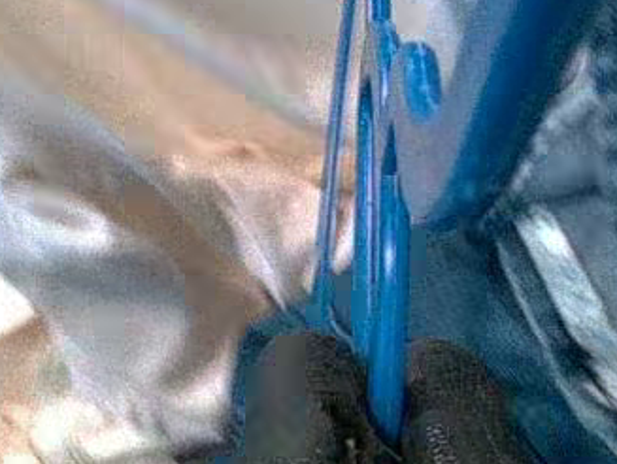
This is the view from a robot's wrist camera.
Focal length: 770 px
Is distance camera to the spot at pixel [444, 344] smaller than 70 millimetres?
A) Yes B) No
B)
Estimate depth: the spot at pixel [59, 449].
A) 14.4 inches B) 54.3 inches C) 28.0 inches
A)
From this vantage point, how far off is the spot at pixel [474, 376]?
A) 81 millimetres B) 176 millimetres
A)
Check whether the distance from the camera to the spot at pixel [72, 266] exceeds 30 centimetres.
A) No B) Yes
A)
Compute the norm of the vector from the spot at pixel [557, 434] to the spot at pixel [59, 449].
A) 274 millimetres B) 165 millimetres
A)
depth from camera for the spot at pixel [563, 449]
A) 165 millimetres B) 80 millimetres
A)
